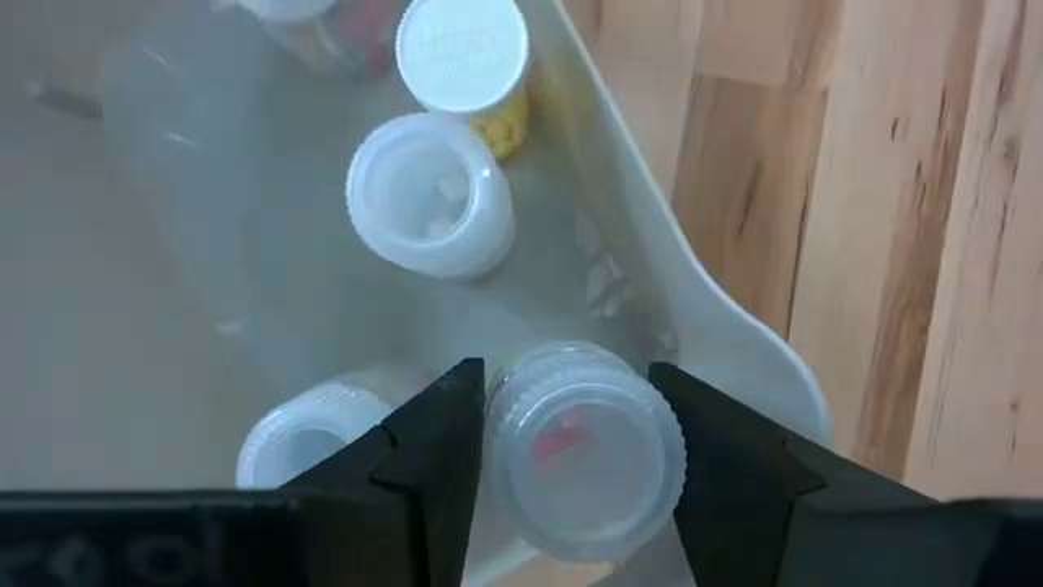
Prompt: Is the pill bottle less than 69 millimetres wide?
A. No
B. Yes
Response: B

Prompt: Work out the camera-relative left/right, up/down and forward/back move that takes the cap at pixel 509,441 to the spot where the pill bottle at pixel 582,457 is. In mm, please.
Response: 12 millimetres to the right, 3 millimetres down, 0 millimetres back

